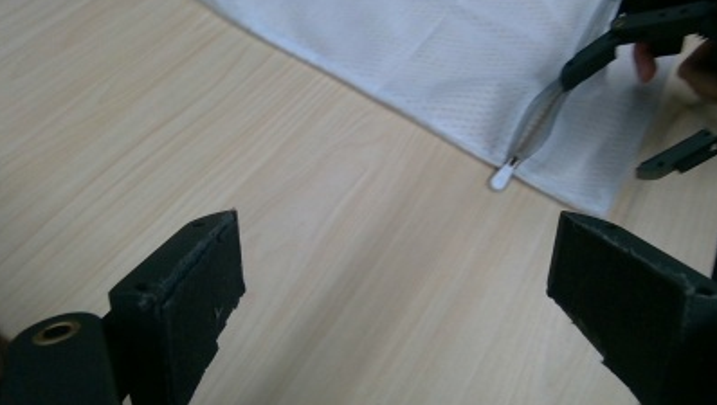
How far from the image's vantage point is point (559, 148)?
29.2 centimetres

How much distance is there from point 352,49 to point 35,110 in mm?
240

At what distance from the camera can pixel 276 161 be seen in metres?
0.27

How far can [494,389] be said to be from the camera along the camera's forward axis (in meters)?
0.21

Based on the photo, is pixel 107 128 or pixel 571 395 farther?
pixel 107 128

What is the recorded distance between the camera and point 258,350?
0.21 meters

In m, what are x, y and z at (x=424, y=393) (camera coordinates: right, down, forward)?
(0.036, 0.104, 0.210)

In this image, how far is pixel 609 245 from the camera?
76mm

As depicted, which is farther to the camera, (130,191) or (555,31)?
(555,31)

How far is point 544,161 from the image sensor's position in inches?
11.19

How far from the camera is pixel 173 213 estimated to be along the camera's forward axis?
251 mm

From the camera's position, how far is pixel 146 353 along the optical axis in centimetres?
6.2

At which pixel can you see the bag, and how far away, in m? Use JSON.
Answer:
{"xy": [431, 45], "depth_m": 0.336}

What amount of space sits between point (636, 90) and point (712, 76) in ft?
0.17

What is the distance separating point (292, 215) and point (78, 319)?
0.633 ft

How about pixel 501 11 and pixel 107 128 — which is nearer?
pixel 107 128

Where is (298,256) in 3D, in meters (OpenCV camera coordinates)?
(-0.037, 0.033, 0.242)

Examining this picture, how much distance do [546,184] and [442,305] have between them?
11.9cm
